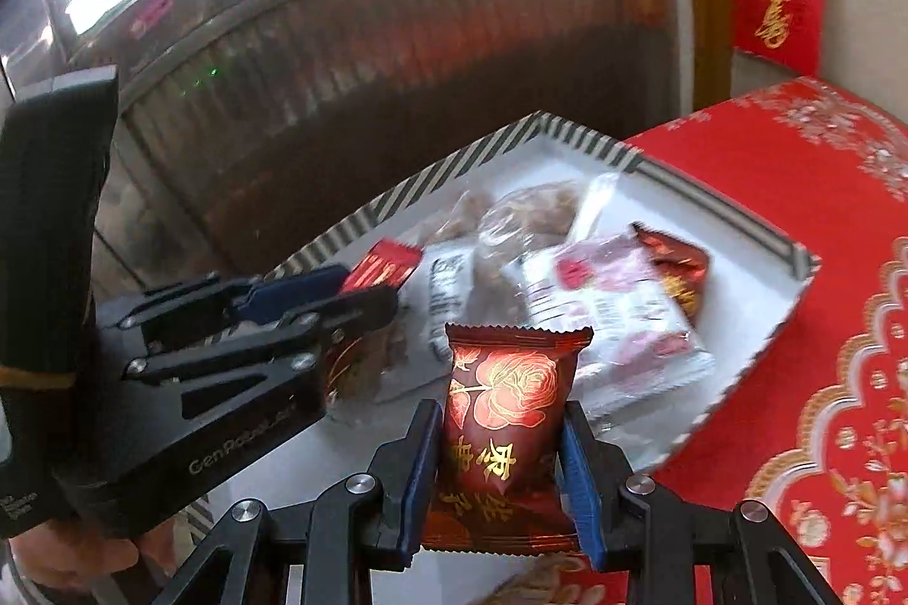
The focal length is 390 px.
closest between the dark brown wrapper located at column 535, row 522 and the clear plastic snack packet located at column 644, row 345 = dark brown wrapper
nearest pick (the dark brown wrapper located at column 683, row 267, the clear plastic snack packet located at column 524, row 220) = dark brown wrapper
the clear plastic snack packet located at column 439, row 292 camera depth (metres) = 0.187
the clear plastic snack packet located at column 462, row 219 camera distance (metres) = 0.218
